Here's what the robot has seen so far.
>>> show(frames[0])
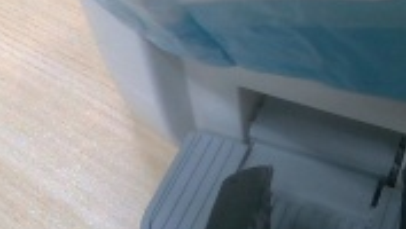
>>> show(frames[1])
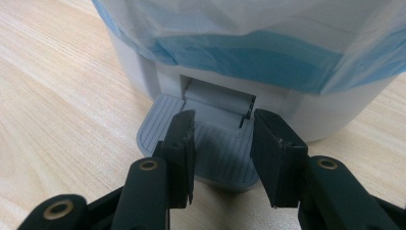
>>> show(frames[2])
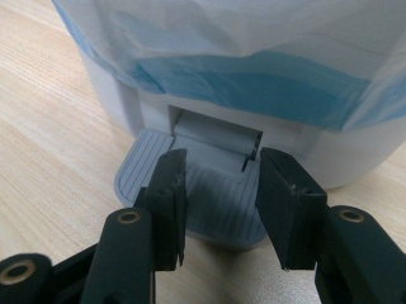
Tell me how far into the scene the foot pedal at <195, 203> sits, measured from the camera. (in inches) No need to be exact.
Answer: 4
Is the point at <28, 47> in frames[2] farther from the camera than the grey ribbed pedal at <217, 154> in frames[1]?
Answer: yes
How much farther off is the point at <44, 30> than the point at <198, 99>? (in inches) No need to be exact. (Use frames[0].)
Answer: 3
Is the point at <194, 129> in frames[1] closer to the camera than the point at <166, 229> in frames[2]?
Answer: no
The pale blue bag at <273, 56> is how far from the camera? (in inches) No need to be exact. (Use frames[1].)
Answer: 3
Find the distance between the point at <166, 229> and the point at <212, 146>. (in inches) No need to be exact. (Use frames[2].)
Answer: 2
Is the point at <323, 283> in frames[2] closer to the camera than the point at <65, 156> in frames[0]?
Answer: yes
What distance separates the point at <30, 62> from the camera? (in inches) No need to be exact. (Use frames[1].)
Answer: 7
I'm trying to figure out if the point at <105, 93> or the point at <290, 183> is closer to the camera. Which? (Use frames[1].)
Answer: point at <290, 183>
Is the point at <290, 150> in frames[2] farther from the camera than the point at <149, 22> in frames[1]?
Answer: yes
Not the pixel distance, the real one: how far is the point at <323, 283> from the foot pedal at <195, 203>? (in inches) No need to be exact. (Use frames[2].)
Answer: 2
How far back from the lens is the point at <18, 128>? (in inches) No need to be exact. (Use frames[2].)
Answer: 6
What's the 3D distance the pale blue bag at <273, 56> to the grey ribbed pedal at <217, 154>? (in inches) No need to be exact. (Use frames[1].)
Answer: 2
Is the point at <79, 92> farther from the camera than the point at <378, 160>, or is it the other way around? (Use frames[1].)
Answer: point at <79, 92>
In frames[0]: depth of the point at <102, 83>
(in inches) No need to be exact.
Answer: 7
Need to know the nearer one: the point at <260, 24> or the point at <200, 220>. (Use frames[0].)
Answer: point at <260, 24>
